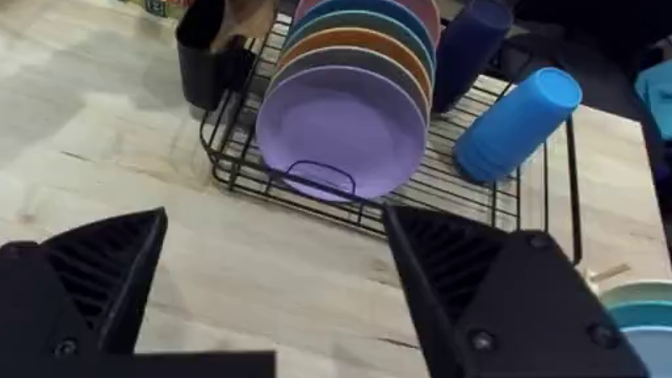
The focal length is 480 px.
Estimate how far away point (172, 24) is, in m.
0.657
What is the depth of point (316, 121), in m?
0.506
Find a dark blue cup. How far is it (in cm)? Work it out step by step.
Pixel: (481, 34)
Edge pixels: (441, 36), (483, 68)
Span in the image = √((483 − 441)² + (68 − 36)²) = 53 px
Physical span ≈ 6.2 cm
Distance from the camera = focal length × physical span / span in the image = 480 × 6.2 / 53 = 56.2 cm
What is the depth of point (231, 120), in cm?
57.3
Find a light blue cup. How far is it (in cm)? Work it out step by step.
Pixel: (513, 121)
Edge pixels: (464, 176), (569, 73)
Span in the image = √((569 − 464)² + (176 − 73)²) = 147 px
Physical span ≈ 16.0 cm
Distance from the camera = focal length × physical span / span in the image = 480 × 16.0 / 147 = 52.2 cm
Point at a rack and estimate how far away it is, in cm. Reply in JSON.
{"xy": [235, 169], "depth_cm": 54.2}
